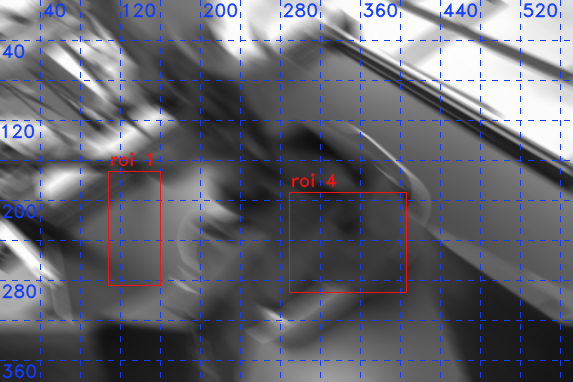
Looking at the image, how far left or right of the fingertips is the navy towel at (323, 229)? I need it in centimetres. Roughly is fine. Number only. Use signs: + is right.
-1
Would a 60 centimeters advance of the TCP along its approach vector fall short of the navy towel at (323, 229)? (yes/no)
No.
